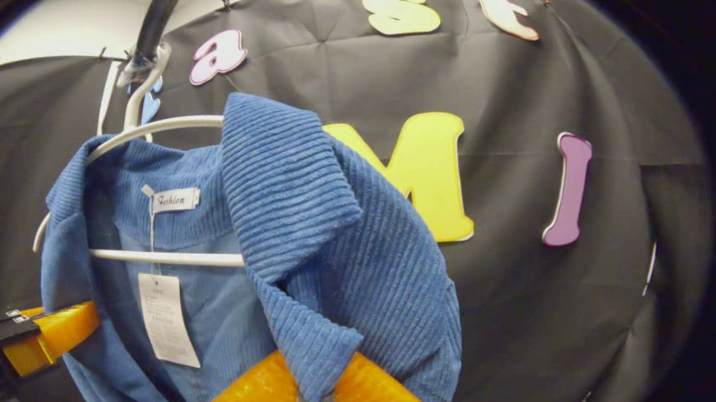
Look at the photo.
Euclidean the surface at (175, 275)–the surface at (254, 237) = 10 centimeters
the surface at (307, 101) depth from viewpoint = 61 centimeters
closer to viewer the surface at (175, 275) vs the surface at (430, 302) = the surface at (430, 302)
the surface at (430, 302) → the surface at (161, 222) length = 19 centimeters
depth of the surface at (401, 56) = 58 centimeters
